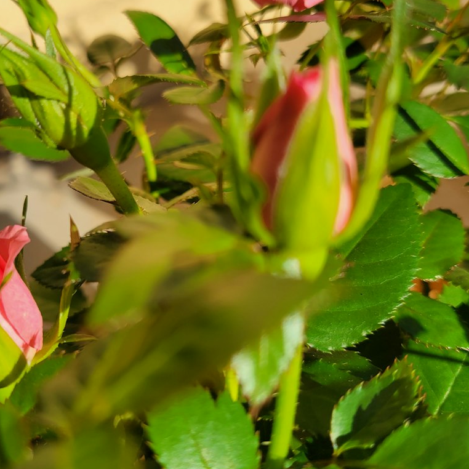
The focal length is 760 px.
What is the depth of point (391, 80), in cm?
9.8
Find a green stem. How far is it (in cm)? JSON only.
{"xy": [282, 423], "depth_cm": 12.4}
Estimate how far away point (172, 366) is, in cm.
8.3
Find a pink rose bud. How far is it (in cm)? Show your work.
Position in the image: (306, 160)
Opposite edges: (304, 249), (309, 69)
Size in the image = √((309 - 304)² + (249 - 69)²) = 180 px
Real size ≈ 2.3 cm
Distance from the camera = focal length × real size / size in the image = 760 × 2.3 / 180 = 9.7 cm
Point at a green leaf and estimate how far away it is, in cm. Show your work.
Position in the image: (178, 338)
Opposite edges: (62, 402), (306, 282)
Size in the image = √((306 - 62)² + (402 - 282)²) = 272 px
Real size ≈ 3.0 cm
Distance from the camera = focal length × real size / size in the image = 760 × 3.0 / 272 = 8.4 cm
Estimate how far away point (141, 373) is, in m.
0.084
